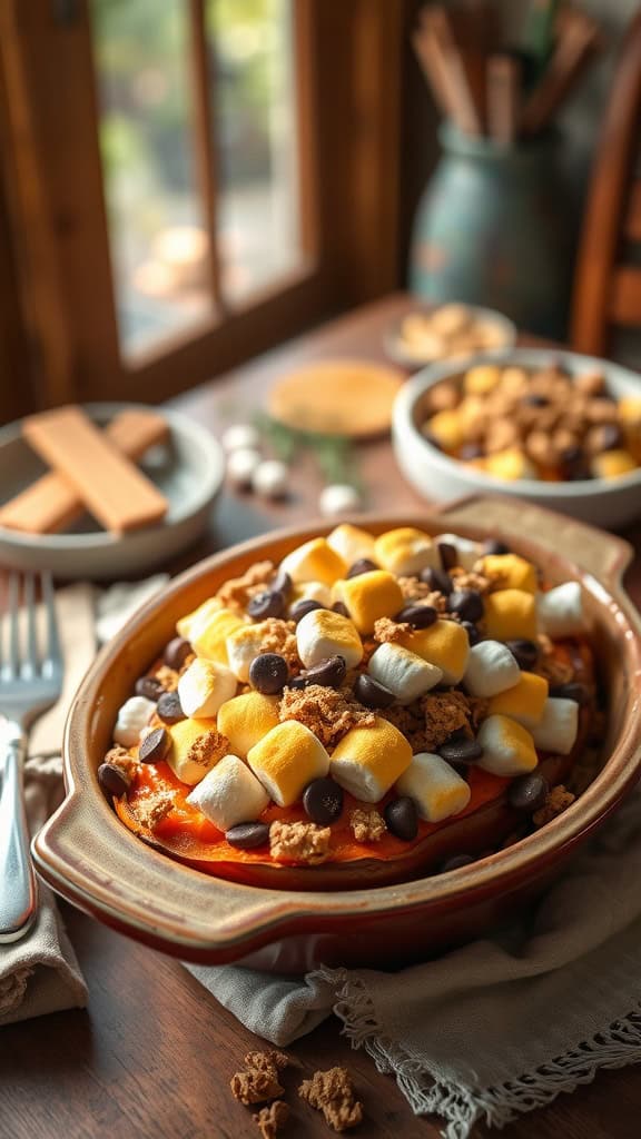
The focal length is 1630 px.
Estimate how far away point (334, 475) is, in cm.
105.5
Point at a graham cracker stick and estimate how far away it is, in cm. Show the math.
Location: (95, 469)
Opposite edges: (30, 416), (151, 522)
Apparent size = √((151 − 30)² + (522 − 416)²) = 161 px
Real size ≈ 9.7 cm
Distance from the camera = focal length × real size ÷ apparent size = 1630 × 9.7 ÷ 161 = 98.2 cm
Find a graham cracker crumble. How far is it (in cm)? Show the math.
Location: (324, 711)
Opposite edges: (280, 702), (374, 722)
Apparent size = √((374 − 280)² + (722 − 702)²) = 96 px
Real size ≈ 4.3 cm
Distance from the camera = focal length × real size ÷ apparent size = 1630 × 4.3 ÷ 96 = 73.0 cm
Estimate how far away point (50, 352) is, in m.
1.361
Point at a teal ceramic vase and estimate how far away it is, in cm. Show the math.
Location: (496, 231)
Opposite edges: (449, 125), (533, 332)
Apparent size = √((533 − 449)² + (332 − 125)²) = 223 px
Real size ≈ 19.7 cm
Distance from the camera = focal length × real size ÷ apparent size = 1630 × 19.7 ÷ 223 = 144.0 cm
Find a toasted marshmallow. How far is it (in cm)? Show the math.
Location: (287, 761)
Opposite edges: (269, 795), (306, 728)
Apparent size = √((306 − 269)² + (795 − 728)²) = 77 px
Real size ≈ 3.4 cm
Distance from the camera = focal length × real size ÷ apparent size = 1630 × 3.4 ÷ 77 = 72.0 cm
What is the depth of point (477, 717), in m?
0.763
